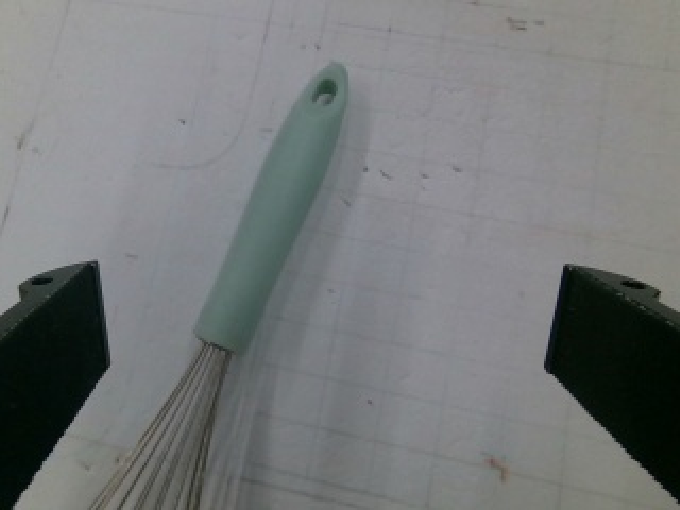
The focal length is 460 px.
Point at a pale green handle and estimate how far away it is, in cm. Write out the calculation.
Location: (294, 168)
Opposite edges: (218, 344), (338, 65)
Apparent span = sqrt((338 - 218)^2 + (344 - 65)^2) = 304 px
Actual span ≈ 12.5 cm
Depth = focal length * actual span / apparent span = 460 * 12.5 / 304 = 18.9 cm
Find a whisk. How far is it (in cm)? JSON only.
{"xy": [156, 481], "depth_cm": 18.7}
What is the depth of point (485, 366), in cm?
18.4
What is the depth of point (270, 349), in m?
0.192
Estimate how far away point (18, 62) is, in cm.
22.4
